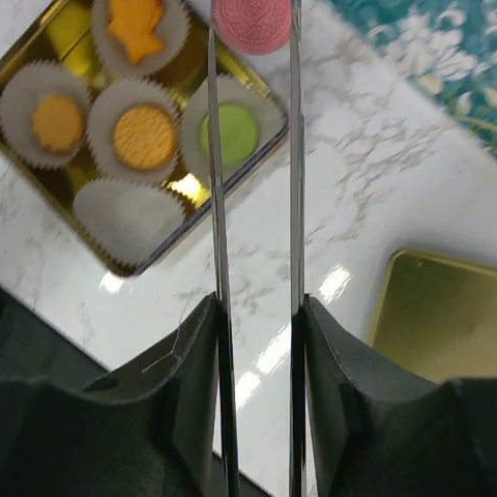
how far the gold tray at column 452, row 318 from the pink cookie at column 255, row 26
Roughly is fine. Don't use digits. Twenty-seven centimetres.
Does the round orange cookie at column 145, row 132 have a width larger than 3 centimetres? Yes.
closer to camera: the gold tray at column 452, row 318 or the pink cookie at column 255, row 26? The pink cookie.
